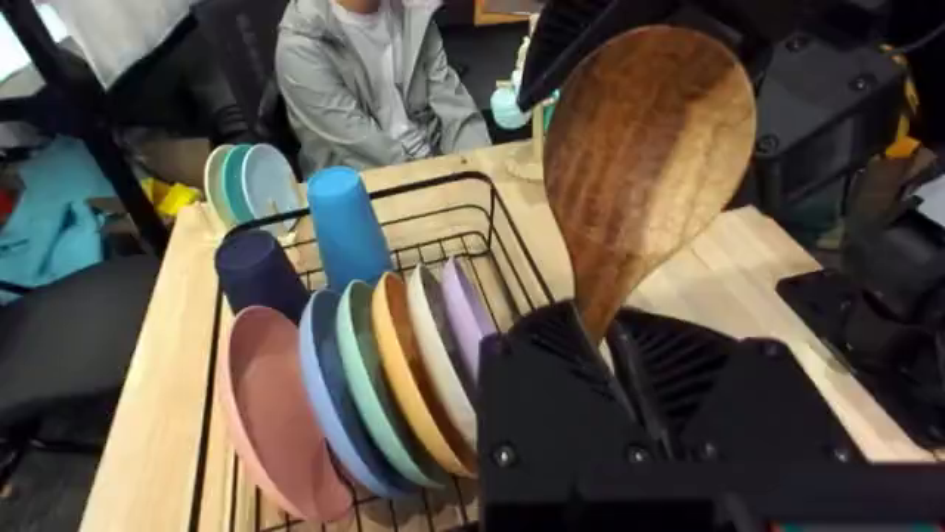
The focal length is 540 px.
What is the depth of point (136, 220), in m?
1.45
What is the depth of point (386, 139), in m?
1.24
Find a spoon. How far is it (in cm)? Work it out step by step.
Position in the image: (643, 148)
Edge pixels: (560, 101), (699, 232)
Apparent size = √((699 − 560)² + (232 − 101)²) = 191 px
Real size ≈ 6.3 cm
Depth = focal length × real size / apparent size = 540 × 6.3 / 191 = 17.8 cm
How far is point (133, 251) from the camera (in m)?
1.76
